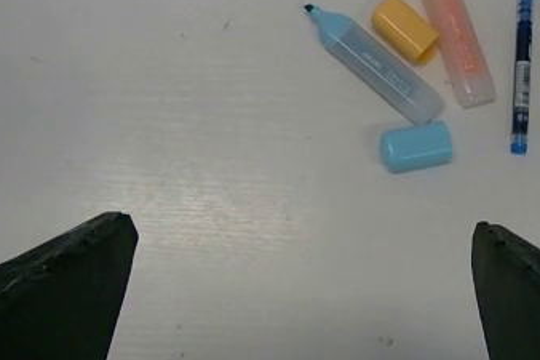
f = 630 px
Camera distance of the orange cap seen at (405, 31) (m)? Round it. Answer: 0.38 m
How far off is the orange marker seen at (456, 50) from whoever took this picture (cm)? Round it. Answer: 38 cm
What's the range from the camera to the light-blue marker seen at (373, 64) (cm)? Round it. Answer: 38 cm
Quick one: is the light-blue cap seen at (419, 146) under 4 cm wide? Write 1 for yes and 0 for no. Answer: 1
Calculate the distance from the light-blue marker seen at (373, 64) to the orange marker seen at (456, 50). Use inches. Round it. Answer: 2 in
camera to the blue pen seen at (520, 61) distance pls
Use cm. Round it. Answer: 39 cm
